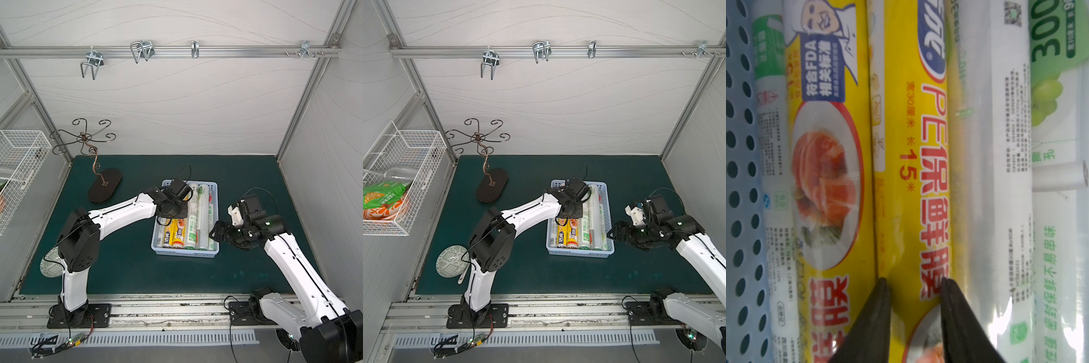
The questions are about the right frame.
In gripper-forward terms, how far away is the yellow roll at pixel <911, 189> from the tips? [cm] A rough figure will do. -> 1
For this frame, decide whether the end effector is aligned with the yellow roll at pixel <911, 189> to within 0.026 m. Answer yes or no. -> No.
